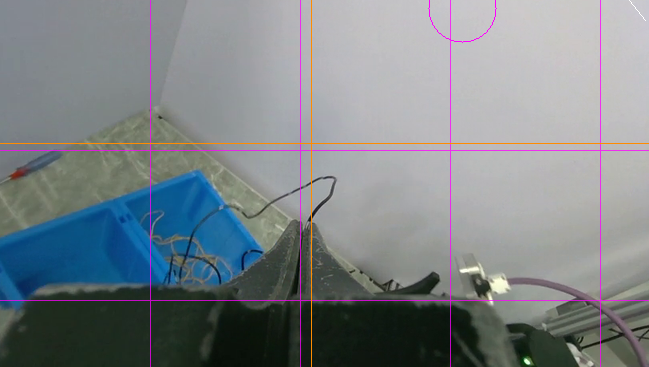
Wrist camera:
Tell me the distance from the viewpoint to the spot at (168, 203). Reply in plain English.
The camera's distance to the spot at (168, 203) comes out to 58.8 cm.

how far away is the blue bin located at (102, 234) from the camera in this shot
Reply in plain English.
The blue bin located at (102, 234) has a depth from the camera of 51.9 cm.

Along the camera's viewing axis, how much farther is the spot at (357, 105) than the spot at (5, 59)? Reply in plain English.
How much farther the spot at (357, 105) is than the spot at (5, 59) from the camera: 21.5 cm.

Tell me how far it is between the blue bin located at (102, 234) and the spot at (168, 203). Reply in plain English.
The blue bin located at (102, 234) and the spot at (168, 203) are 10.9 cm apart.

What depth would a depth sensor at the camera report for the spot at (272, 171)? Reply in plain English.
From where the picture was taken, the spot at (272, 171) is about 79.5 cm away.

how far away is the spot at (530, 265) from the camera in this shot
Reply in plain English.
The distance between the lens and the spot at (530, 265) is 69.2 cm.

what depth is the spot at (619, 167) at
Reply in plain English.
The camera is separated from the spot at (619, 167) by 54.5 cm.

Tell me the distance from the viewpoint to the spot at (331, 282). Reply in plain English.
The spot at (331, 282) sits 8.2 cm from the camera.

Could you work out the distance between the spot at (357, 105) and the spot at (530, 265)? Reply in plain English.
distance from the spot at (357, 105) to the spot at (530, 265) is roughly 47.2 cm

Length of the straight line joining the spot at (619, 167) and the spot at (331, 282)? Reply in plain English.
Measured point to point, the spot at (619, 167) and the spot at (331, 282) are 65.7 cm apart.

